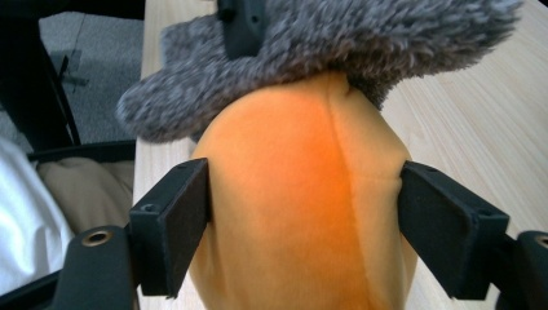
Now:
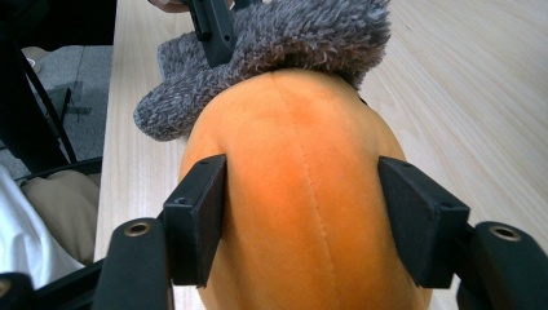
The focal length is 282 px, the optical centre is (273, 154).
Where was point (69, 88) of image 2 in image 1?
[66, 56]
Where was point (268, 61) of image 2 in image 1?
moved
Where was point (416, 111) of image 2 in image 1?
[445, 146]
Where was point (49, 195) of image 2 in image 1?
[68, 186]
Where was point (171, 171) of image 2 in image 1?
hidden
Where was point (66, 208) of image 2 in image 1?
[84, 201]
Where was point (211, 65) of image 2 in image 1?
moved
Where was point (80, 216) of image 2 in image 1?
[98, 210]
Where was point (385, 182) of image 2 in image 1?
on the gripper
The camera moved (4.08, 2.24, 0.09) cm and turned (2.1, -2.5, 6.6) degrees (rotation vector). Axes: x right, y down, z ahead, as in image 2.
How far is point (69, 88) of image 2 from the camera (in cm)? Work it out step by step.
Match in image 1: (66, 56)
Lens distortion: small
Without the rotation = (66, 56) rotated by (-2.1, 2.5, -6.6) degrees = (78, 93)
Disparity in x = 78 − 69 = 9 px, too small to triangulate
Estimated depth ≈ 128.5 cm
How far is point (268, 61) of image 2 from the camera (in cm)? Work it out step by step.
Match in image 1: it moved, so can't triangulate
Estimated depth ≈ 12.5 cm
